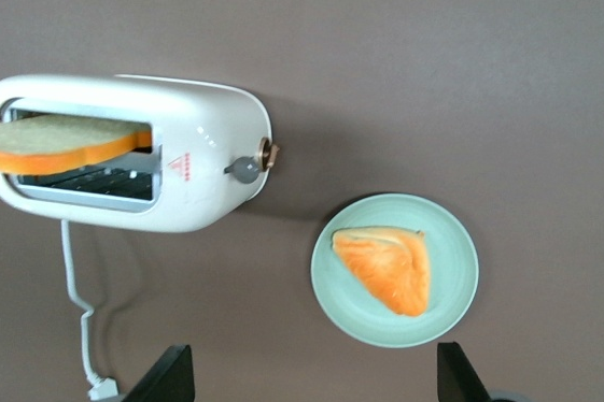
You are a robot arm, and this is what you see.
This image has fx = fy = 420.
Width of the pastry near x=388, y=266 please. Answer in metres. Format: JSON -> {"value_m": 0.095}
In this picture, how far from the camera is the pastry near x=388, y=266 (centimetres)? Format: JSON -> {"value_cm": 46.7}
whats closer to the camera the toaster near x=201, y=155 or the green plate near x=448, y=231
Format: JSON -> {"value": "toaster"}
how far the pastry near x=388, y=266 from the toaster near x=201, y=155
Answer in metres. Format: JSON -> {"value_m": 0.237}
